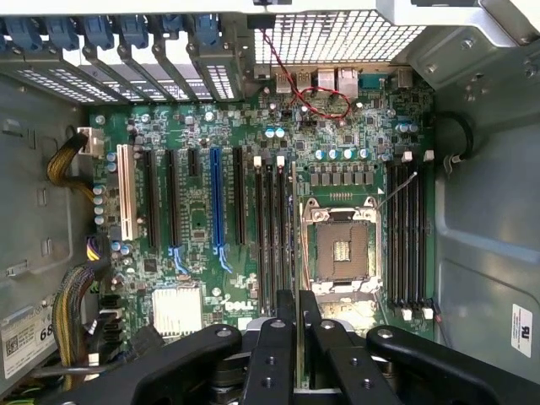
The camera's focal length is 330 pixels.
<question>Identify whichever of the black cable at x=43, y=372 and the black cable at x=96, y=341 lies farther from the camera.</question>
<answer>The black cable at x=96, y=341</answer>
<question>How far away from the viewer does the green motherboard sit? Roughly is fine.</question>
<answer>31 cm</answer>
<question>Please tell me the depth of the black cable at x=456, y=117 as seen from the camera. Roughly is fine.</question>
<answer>27 cm</answer>
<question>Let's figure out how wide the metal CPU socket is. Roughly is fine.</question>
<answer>5 cm</answer>
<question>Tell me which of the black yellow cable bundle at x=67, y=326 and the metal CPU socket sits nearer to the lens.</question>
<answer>The black yellow cable bundle</answer>
